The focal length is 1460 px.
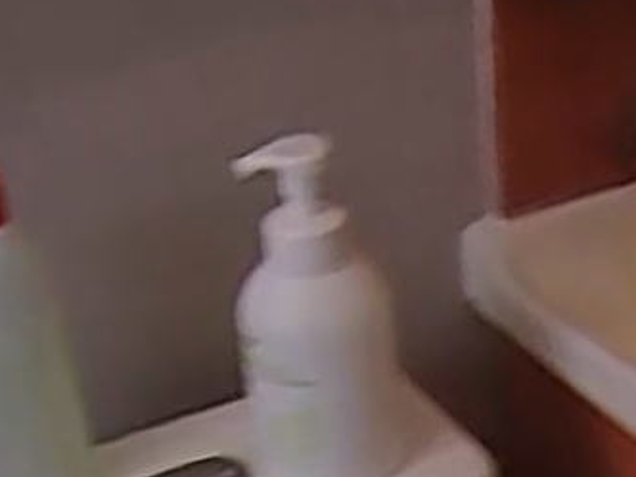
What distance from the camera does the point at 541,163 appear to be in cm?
103.1

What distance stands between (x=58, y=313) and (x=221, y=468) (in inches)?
5.47

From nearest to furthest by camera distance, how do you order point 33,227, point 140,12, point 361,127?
point 33,227 < point 140,12 < point 361,127

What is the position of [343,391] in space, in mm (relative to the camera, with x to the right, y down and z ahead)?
(15, 89, 847)

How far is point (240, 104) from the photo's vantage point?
3.122 feet

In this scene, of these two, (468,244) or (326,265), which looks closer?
(326,265)

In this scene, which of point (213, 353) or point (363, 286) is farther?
point (213, 353)

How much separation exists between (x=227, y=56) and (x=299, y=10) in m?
0.121

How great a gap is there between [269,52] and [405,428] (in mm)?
247

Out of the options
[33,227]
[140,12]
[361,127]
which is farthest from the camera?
[361,127]

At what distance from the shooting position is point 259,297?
826 millimetres

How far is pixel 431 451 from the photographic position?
0.876m

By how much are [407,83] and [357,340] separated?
0.887 ft

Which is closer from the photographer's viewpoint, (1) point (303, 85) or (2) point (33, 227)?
(2) point (33, 227)

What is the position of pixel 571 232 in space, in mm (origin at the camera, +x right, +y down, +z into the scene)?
(187, -4, 1069)

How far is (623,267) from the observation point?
3.384 feet

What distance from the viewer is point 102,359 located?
2.939 ft

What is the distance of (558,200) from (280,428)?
335 mm

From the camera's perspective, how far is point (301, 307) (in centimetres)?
82.5

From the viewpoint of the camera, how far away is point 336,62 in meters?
0.961

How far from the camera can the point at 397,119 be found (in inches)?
41.16

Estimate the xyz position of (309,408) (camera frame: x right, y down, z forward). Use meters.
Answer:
(-0.005, 0.098, 0.844)

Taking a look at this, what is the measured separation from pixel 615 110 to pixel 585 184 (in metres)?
0.065
